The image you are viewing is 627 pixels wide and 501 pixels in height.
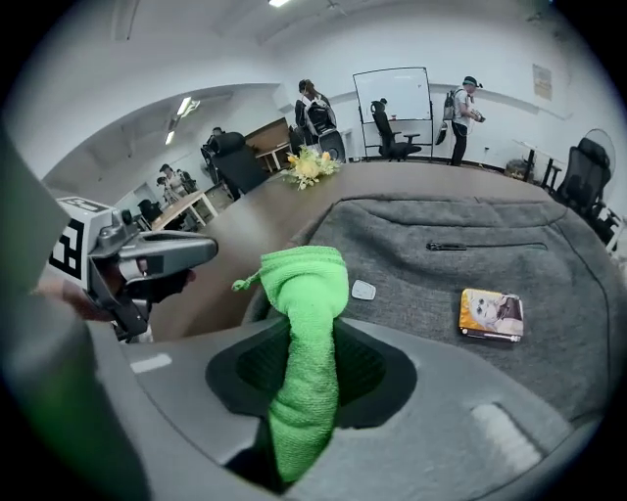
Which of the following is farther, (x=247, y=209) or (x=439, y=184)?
(x=247, y=209)

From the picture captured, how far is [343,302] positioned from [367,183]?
1.222 ft

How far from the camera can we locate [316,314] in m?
0.084

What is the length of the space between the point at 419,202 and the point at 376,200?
0.197 feet

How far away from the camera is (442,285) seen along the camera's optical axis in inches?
4.51

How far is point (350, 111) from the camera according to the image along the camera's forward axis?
226.2 cm

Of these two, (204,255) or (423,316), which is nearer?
(423,316)

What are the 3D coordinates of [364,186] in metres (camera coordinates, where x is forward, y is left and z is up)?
(0.372, -0.133, 0.156)

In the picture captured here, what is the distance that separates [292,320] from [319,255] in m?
0.048

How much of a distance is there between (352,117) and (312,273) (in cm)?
346.2

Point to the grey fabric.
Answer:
(461,255)

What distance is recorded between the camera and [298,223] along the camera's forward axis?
1.045 ft

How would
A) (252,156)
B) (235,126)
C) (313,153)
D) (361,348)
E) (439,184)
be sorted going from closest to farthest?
(361,348), (439,184), (313,153), (252,156), (235,126)

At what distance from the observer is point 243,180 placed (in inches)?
41.99

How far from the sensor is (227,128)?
3460 millimetres

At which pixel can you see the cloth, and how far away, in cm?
[307, 338], 7.9 cm

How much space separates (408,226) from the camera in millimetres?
164

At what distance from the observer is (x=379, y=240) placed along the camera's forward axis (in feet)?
0.509

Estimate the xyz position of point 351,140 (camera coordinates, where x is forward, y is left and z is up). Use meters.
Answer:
(2.703, -0.754, 2.195)
